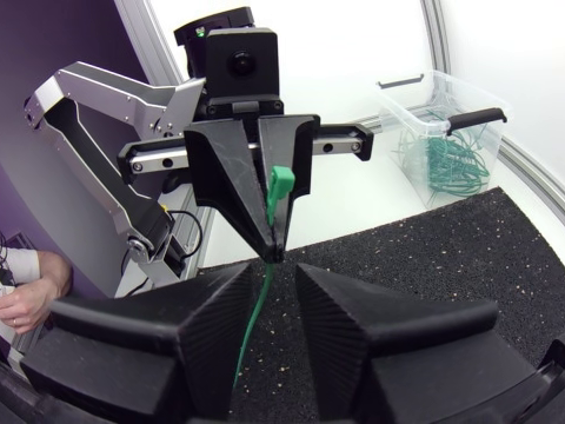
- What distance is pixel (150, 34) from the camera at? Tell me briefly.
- Looking through the camera, pixel (150, 34) is about 486 millimetres away.
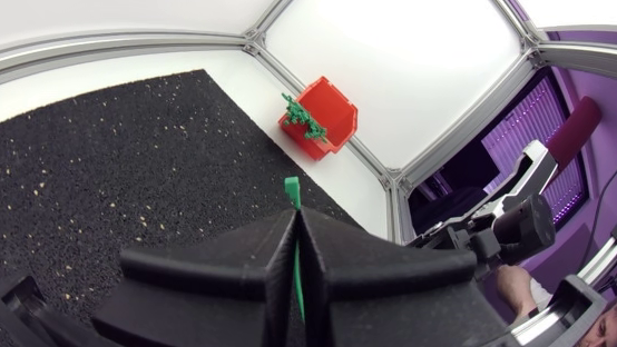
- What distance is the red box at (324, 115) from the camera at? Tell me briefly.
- Looking through the camera, the red box at (324, 115) is about 714 millimetres away.
